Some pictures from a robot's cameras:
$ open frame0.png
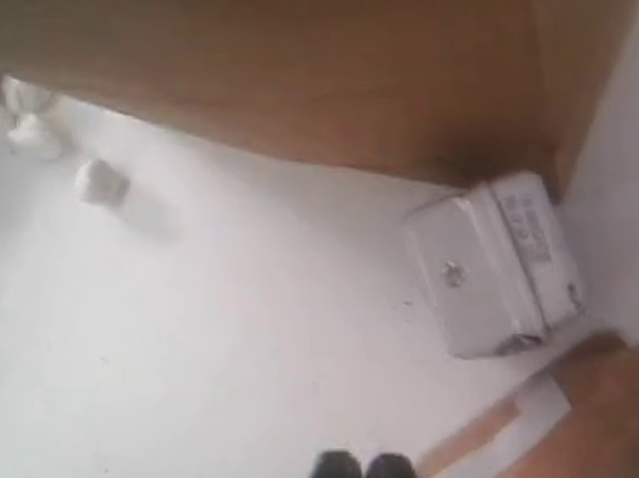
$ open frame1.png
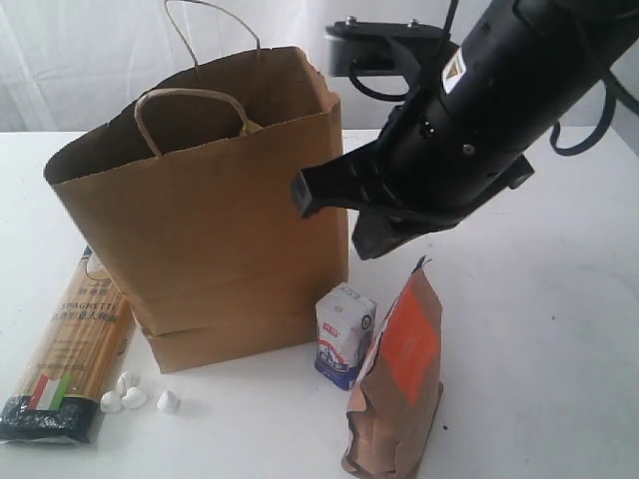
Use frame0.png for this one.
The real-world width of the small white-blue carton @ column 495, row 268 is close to 4 cm.
